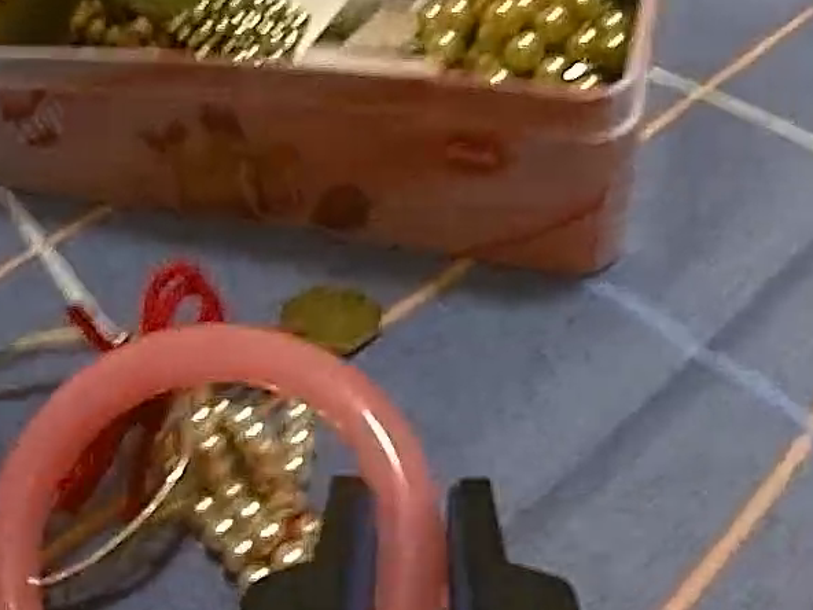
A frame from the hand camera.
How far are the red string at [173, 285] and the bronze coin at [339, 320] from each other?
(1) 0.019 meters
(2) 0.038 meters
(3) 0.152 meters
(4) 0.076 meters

2

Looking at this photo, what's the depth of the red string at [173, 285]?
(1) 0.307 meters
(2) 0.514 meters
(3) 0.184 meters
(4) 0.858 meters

3

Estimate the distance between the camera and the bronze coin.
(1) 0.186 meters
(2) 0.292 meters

1

